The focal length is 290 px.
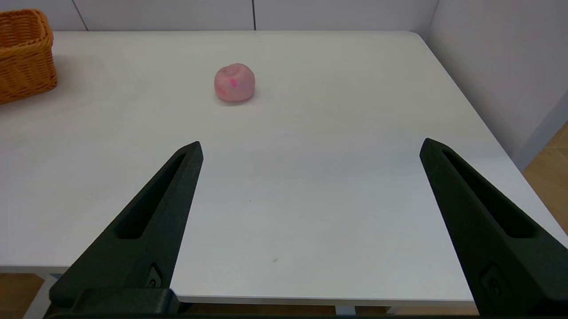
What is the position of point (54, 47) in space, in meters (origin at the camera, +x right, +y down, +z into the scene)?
(-0.505, -0.251, 0.626)

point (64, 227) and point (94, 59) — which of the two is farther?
point (94, 59)

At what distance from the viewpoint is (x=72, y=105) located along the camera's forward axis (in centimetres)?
46.0

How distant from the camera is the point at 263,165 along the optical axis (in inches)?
13.94

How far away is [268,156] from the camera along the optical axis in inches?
14.40

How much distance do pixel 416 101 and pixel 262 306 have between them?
0.38m

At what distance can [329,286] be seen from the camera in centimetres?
24.6

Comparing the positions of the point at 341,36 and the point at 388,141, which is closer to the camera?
the point at 388,141

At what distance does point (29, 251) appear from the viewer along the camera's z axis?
0.899 ft

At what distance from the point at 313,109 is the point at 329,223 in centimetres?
20.8

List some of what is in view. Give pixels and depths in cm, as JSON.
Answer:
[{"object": "basket", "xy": [24, 53], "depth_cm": 42.5}, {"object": "peach", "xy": [234, 83], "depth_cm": 42.9}]

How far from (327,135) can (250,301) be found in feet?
0.77

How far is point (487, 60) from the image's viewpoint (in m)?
0.47

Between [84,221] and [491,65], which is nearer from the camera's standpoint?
[84,221]

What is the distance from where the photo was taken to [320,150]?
1.223ft

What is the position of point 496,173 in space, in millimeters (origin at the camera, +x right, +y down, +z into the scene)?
(253, 14, 339)

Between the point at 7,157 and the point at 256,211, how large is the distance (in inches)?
13.55

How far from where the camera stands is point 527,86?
388mm
